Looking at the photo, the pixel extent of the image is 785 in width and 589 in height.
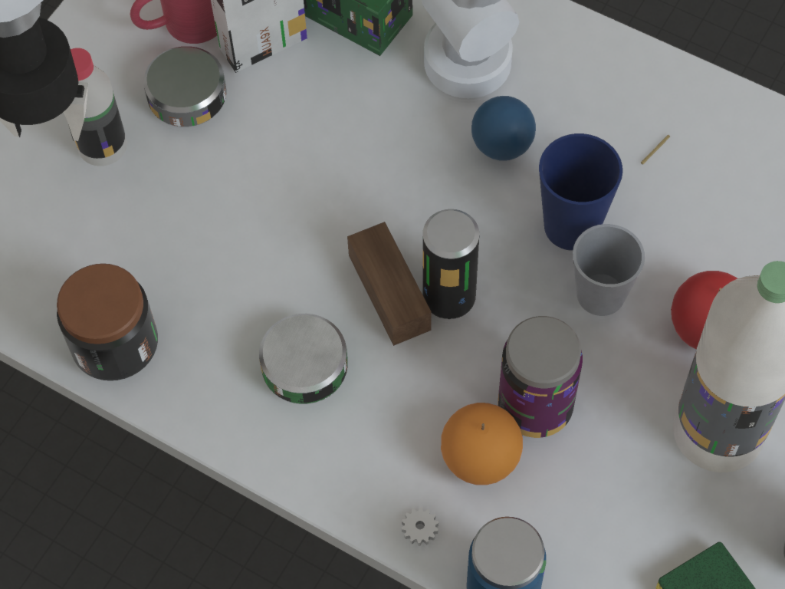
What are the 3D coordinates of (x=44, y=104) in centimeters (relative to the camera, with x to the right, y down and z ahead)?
(-29.4, -16.1, 142.6)

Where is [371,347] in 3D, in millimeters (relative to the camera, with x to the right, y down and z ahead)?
(-21, 53, 1665)

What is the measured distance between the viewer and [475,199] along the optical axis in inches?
68.57

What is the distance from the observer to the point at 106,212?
1.741 m

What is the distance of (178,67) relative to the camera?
5.846 ft

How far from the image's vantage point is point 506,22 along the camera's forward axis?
5.625 ft

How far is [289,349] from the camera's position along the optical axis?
1.627 m

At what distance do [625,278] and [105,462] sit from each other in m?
0.968

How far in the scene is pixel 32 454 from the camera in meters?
2.368

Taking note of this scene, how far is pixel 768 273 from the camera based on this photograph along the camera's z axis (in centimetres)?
134.5

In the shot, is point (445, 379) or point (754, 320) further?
point (445, 379)

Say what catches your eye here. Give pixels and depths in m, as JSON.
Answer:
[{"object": "ball", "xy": [503, 128], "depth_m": 1.708}, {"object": "bottle", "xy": [100, 115], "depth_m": 1.691}]

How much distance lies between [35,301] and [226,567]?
0.708 metres

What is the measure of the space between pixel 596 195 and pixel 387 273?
0.755ft

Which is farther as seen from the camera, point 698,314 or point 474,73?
point 474,73

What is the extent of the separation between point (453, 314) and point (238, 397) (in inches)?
8.93

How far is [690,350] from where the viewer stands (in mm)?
1658
